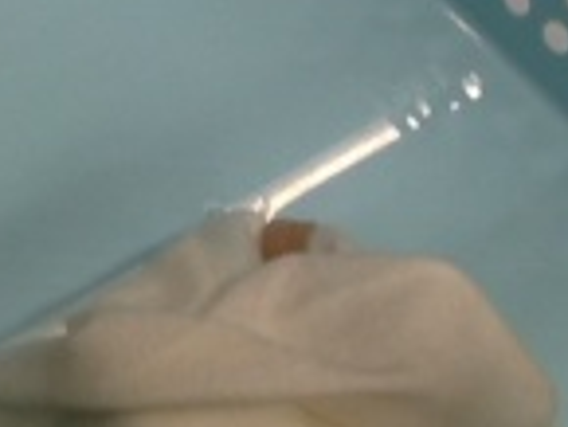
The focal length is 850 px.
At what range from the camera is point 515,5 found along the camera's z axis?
0.233 metres

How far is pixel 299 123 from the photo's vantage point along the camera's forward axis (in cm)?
23.5

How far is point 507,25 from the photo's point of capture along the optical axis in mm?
240

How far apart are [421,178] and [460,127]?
0.020 m

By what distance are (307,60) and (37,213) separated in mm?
87

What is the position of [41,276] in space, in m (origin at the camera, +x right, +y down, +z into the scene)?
(-0.060, 0.015, 0.211)

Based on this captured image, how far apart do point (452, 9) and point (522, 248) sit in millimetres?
75

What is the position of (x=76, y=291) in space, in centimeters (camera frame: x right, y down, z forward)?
(-5.1, 1.9, 21.0)

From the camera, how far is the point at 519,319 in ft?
0.715

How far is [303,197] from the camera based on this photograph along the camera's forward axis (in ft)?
0.743

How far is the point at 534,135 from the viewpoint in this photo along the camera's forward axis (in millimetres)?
238

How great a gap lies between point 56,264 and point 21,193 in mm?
22

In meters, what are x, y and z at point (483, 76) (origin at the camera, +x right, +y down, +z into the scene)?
(0.057, -0.039, 0.245)

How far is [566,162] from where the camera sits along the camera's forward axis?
23.6 cm

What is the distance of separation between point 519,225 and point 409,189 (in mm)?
29

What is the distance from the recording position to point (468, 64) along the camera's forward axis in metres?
0.247

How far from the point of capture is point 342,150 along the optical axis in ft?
0.763
